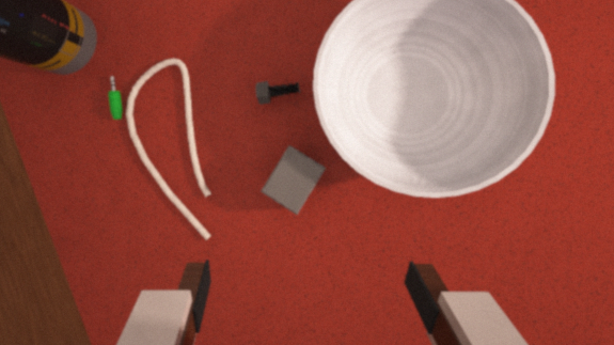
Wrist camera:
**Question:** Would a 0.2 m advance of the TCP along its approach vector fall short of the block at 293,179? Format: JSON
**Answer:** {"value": false}

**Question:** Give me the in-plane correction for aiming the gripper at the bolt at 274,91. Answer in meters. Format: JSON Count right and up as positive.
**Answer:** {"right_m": -0.01, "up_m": 0.05}

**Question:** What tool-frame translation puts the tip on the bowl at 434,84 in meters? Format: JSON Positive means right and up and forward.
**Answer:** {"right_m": 0.11, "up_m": 0.05, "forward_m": 0.12}

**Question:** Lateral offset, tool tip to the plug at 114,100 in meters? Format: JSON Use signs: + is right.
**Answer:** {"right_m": -0.15}

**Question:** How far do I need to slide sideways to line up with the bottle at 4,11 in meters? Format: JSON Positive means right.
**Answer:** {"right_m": -0.19}

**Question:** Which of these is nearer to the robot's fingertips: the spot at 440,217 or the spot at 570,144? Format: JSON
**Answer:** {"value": "spot at 440,217"}

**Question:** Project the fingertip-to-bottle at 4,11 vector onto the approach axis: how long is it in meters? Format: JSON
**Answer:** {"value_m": 0.11}

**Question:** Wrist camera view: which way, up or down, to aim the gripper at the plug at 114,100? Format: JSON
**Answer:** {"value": "up"}

